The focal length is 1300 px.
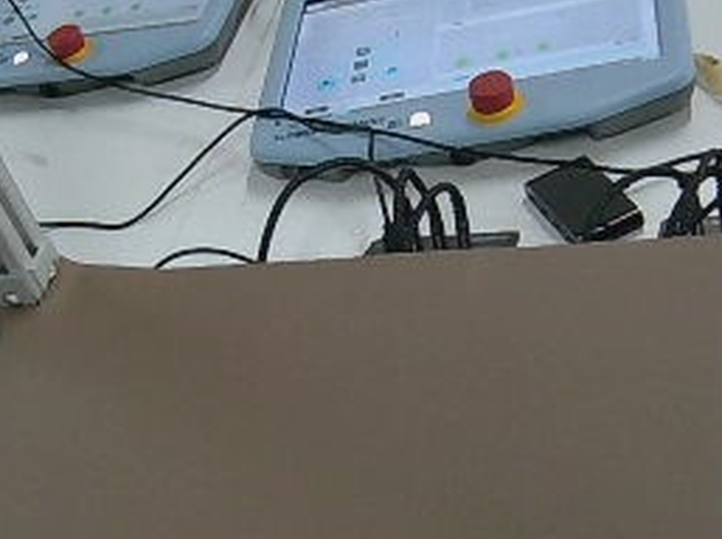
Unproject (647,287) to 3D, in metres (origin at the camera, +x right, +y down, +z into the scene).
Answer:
(0.129, 0.009, 0.592)

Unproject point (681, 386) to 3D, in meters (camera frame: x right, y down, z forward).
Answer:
(0.133, 0.049, 0.546)

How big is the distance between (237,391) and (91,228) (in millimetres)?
357

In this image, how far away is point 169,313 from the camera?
0.669 meters

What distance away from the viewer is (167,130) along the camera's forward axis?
0.996 meters

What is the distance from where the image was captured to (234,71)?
3.382 ft

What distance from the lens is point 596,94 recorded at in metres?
0.830

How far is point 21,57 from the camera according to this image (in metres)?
1.088

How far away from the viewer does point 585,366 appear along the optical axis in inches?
22.34

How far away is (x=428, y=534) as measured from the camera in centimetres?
52.3

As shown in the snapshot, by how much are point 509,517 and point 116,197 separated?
515mm

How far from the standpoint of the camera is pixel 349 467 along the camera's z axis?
56.0cm

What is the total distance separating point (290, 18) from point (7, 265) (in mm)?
400

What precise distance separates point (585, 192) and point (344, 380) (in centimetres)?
26.1

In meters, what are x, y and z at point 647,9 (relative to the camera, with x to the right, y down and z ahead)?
(0.191, -0.174, 0.888)

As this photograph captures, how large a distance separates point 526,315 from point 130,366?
199 millimetres

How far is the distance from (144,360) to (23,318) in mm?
90

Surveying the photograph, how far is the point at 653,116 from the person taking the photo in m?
0.838
